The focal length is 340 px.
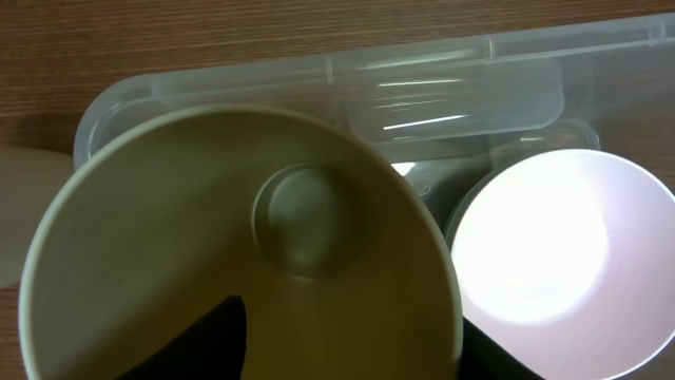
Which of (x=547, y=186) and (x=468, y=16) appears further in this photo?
(x=468, y=16)

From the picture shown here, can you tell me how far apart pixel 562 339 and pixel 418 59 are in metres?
0.170

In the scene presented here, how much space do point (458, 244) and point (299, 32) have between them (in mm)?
182

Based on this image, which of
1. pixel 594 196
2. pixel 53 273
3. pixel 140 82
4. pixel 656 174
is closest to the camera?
pixel 53 273

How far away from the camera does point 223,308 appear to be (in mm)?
82

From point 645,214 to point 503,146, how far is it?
0.091 metres

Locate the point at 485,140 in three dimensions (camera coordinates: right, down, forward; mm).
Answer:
(103, -36, 241)

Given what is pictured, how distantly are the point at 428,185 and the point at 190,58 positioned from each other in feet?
0.644

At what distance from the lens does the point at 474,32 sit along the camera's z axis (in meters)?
0.241

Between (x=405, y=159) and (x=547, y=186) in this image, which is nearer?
(x=547, y=186)

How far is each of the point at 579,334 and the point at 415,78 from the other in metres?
0.165

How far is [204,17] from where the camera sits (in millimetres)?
248

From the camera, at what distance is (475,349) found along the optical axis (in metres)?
0.067

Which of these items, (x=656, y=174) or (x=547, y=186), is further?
(x=656, y=174)

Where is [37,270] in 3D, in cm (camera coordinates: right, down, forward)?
(-6.3, 1.6, 7.0)

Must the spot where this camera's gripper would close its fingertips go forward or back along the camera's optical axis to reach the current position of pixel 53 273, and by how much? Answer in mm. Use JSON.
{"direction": "back", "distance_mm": 21}

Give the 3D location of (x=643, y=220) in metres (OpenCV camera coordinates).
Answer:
(0.155, 0.015, 0.172)

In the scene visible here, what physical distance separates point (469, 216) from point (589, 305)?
8.0 cm

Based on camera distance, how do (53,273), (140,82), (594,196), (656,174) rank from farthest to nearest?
(656,174) > (594,196) > (140,82) > (53,273)

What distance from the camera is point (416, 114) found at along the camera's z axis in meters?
0.148

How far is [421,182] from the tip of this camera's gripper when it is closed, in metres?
0.165

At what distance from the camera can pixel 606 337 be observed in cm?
17.8

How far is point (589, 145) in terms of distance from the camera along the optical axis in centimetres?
23.9

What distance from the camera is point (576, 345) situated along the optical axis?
180mm

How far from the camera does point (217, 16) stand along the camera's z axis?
9.75 inches

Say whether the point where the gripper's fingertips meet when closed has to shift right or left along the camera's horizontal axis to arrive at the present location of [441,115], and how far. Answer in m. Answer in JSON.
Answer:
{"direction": "right", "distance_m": 0.046}

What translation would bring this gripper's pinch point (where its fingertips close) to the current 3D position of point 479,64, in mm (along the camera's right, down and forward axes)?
(49, -77, 21)
